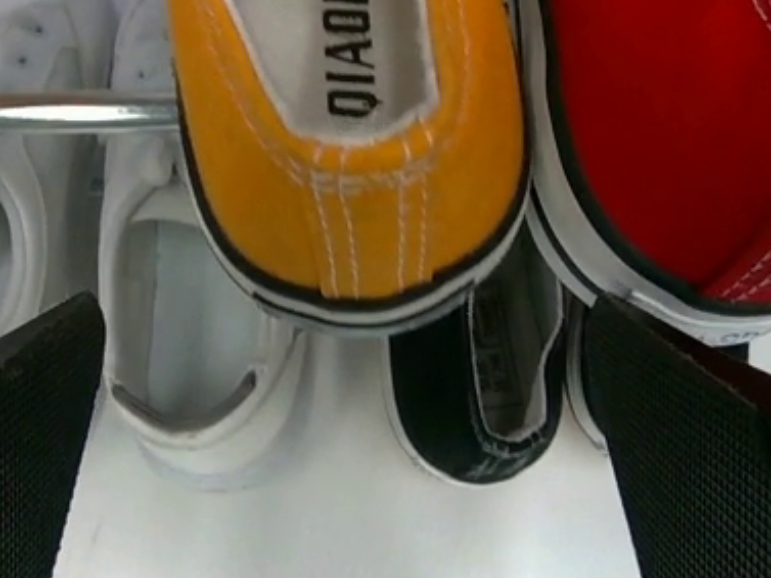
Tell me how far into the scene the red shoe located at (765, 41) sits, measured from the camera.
The camera sees the red shoe located at (765, 41) at a depth of 12.2 centimeters.
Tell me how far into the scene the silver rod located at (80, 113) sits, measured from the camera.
The camera sees the silver rod located at (80, 113) at a depth of 17.5 centimeters.
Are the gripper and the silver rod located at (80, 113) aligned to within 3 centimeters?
nope
